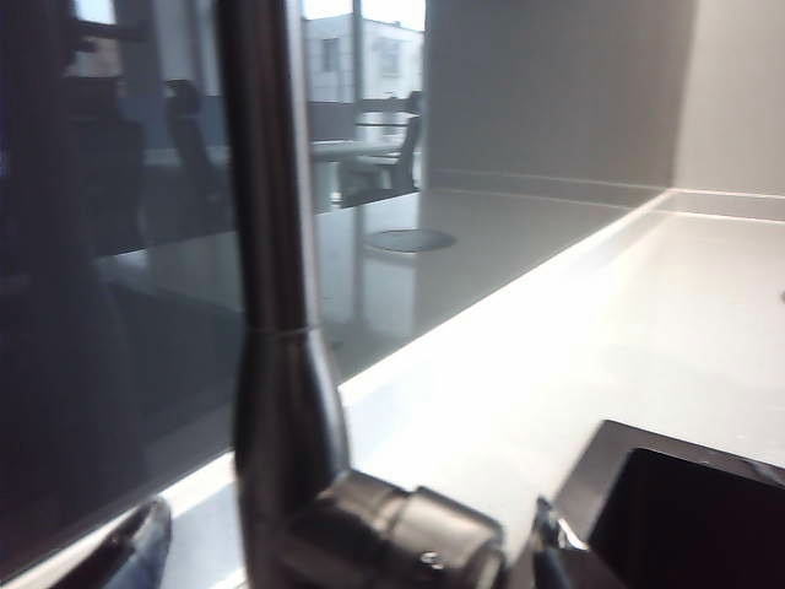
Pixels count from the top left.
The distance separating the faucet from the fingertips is 9 cm.
